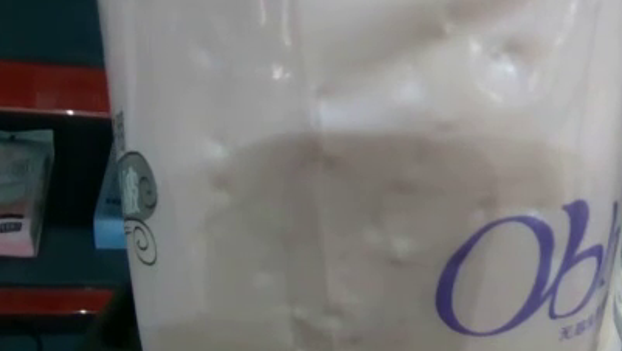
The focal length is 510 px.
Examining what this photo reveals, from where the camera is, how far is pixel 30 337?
102.6 centimetres

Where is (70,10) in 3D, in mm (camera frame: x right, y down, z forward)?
(-197, -135, 435)

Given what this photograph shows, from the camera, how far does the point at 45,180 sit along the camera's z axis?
77.6 centimetres

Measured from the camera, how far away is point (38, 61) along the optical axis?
0.394m

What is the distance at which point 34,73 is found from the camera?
0.396 m

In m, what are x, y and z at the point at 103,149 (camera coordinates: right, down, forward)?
(-0.339, -0.040, 0.848)

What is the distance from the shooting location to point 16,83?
0.398 metres

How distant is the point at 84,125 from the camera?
0.857 meters

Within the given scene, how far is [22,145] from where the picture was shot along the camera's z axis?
80.4 centimetres

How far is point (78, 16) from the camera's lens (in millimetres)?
431

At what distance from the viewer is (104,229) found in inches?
29.06
